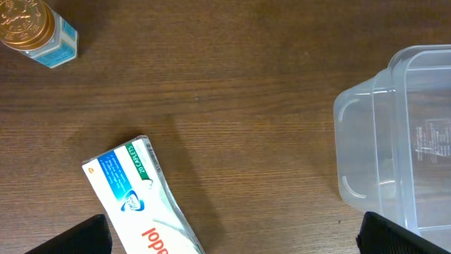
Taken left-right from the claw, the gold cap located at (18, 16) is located 148 millimeters left.
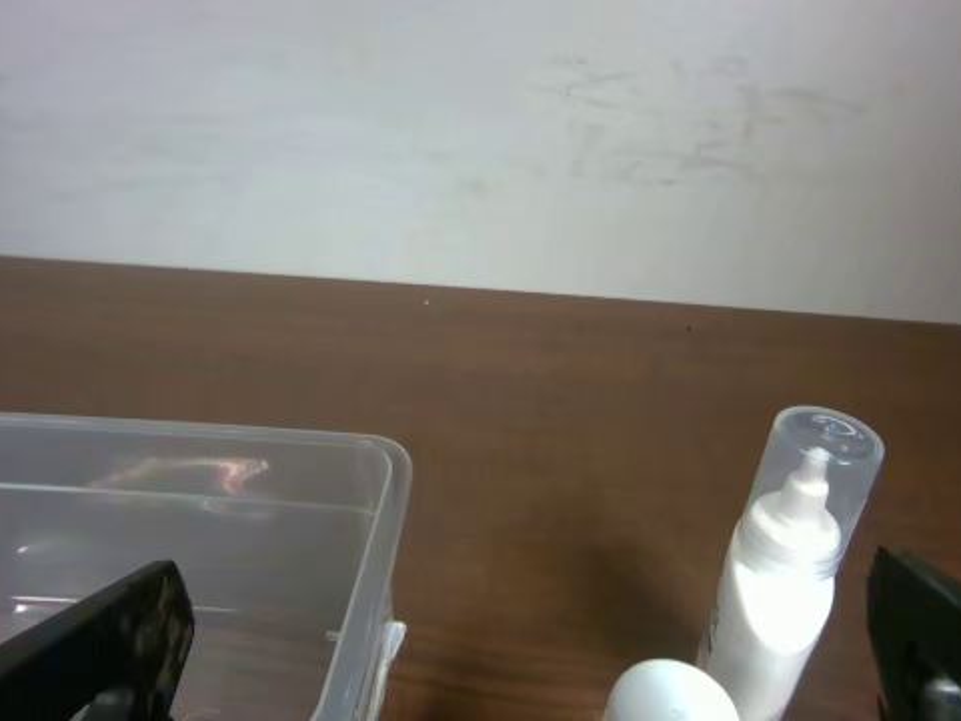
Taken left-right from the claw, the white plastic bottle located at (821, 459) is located 89 millimeters right.
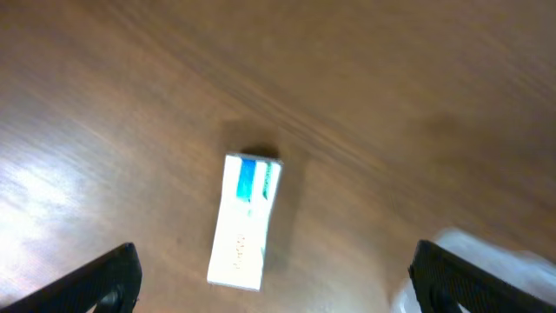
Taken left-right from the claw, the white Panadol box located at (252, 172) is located 23 millimeters left.
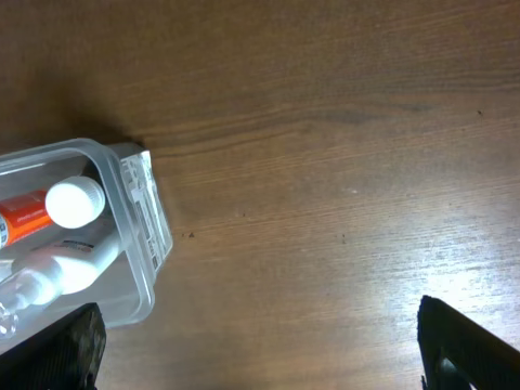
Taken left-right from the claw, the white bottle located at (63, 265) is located 127 millimeters left.
